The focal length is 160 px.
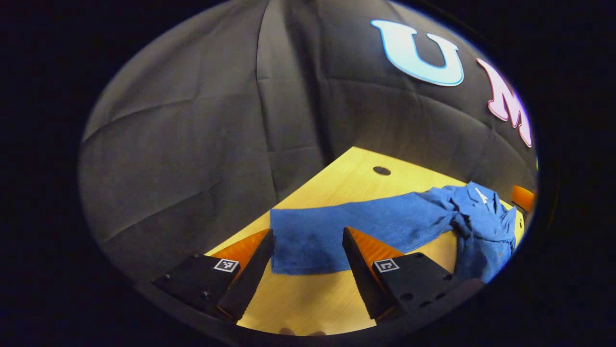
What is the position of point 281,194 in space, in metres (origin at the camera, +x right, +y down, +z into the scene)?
(-0.119, 0.093, 0.698)

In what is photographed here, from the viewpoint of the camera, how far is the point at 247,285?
7.0 centimetres

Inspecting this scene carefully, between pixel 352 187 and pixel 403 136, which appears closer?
pixel 352 187

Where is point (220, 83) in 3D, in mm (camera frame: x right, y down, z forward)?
(-288, -348, 357)

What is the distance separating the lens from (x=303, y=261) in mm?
174

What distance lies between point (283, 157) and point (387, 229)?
50.5cm

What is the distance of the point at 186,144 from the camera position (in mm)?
363

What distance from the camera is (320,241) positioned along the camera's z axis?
0.206m

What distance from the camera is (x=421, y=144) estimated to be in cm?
38.6

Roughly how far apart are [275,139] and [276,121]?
0.268ft

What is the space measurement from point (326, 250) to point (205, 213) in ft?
1.637

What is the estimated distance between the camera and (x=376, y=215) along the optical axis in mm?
250

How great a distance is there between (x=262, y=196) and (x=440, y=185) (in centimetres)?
66.4

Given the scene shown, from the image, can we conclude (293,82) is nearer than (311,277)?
No

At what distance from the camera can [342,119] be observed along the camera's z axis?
1.654ft

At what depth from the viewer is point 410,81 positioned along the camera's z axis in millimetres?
294

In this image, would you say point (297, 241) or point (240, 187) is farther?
point (240, 187)
